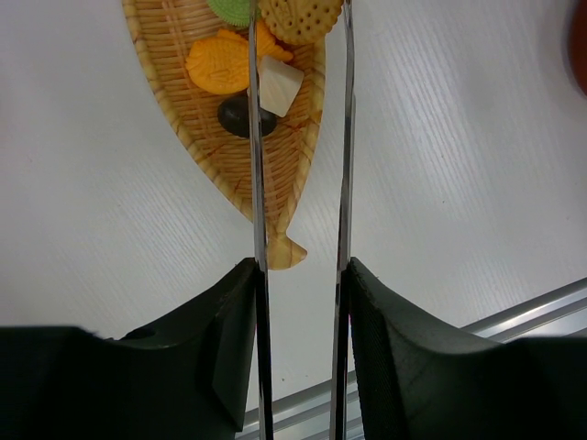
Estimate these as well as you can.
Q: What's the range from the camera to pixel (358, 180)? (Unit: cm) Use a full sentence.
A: The depth of pixel (358, 180) is 26.0 cm.
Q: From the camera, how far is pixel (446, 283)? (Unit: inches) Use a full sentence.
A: The camera sees pixel (446, 283) at a depth of 11.4 in.
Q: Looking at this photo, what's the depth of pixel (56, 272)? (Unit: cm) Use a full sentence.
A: Along the camera's viewing axis, pixel (56, 272) is 27.8 cm out.
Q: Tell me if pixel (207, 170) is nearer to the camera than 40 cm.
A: Yes.
